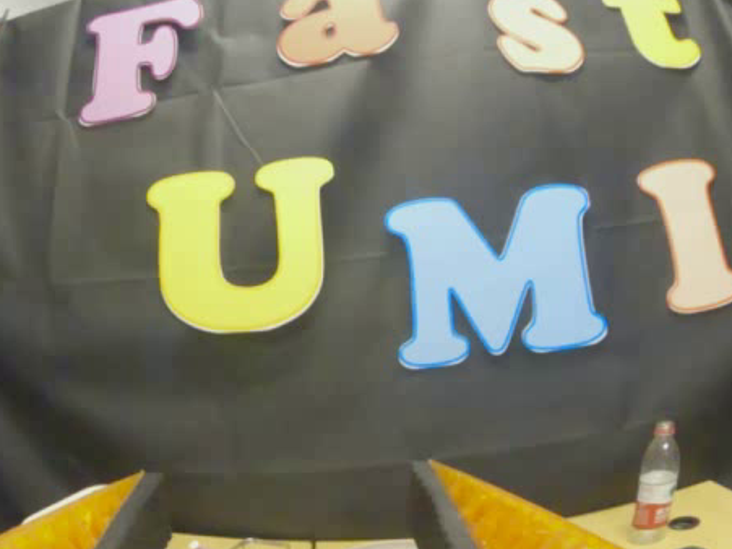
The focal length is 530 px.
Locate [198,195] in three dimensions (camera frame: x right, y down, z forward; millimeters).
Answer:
(-312, -168, 926)

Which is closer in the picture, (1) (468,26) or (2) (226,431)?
(2) (226,431)

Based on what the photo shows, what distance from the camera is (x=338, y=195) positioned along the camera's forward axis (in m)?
0.92

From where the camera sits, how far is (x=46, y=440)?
0.84 metres

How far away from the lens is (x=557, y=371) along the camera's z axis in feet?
2.72

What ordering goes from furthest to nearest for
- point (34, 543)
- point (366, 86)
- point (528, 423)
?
1. point (366, 86)
2. point (528, 423)
3. point (34, 543)

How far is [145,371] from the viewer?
0.86 metres

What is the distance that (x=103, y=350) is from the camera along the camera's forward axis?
87.1cm

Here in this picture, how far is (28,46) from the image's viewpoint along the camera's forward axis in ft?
3.33

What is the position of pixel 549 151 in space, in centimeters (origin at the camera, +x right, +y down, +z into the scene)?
(35.4, -25.4, 91.6)

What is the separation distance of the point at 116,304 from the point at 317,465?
19.59 inches

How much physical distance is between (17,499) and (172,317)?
1.964 ft

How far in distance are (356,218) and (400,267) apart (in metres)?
0.12

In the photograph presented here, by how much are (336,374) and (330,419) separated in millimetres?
90

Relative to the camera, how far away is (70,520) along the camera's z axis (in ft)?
0.34

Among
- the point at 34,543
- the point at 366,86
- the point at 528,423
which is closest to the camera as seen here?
the point at 34,543

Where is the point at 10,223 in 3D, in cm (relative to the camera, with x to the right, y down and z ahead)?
(-75.1, -11.8, 91.1)

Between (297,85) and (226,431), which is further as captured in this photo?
(297,85)

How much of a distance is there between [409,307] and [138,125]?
2.268 feet

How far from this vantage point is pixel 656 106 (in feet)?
3.02

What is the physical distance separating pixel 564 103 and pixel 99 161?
961mm

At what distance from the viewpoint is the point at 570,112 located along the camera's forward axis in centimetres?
92.9
